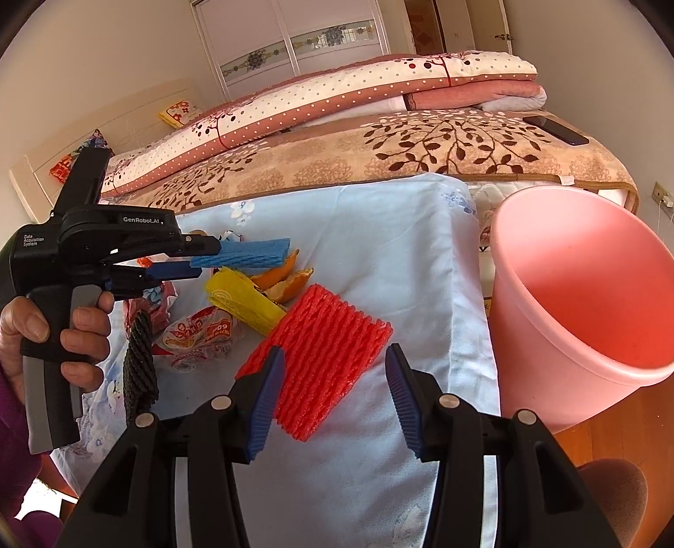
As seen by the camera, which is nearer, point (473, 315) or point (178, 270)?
point (473, 315)

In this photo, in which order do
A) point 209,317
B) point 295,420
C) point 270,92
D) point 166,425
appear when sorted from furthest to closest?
point 270,92
point 209,317
point 295,420
point 166,425

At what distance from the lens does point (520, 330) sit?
0.143 meters

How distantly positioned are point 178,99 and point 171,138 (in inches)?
60.00

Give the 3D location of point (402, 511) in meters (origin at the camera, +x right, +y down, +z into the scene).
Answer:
(0.032, 0.116, 0.091)

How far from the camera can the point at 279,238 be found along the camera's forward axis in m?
0.305

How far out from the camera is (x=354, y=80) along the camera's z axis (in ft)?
1.636

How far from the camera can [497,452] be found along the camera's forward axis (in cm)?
5.9

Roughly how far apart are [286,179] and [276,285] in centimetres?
28.4

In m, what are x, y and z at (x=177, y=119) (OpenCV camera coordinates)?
(-1.154, -1.133, 1.472)

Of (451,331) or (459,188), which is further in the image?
(459,188)

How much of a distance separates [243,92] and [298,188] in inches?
105.52

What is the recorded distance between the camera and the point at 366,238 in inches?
10.40

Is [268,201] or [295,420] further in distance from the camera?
[268,201]

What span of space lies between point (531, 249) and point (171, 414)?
384mm

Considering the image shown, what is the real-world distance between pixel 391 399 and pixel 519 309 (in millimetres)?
98

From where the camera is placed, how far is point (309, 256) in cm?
26.7

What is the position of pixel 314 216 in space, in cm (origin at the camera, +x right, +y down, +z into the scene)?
(-2.7, -6.9, 31.5)

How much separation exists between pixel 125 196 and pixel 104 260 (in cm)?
103.1

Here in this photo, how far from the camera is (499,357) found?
180 millimetres

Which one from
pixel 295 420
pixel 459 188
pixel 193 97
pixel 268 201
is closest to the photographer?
pixel 295 420

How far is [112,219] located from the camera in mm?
119

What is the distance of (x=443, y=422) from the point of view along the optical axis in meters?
0.069
